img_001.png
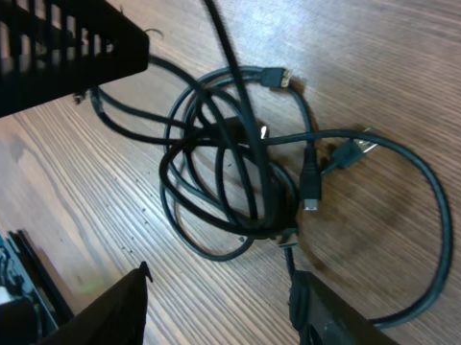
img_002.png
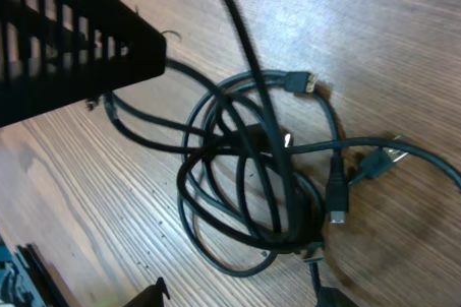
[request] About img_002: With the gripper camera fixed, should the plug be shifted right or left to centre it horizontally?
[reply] left
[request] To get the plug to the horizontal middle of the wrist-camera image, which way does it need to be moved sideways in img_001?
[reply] left
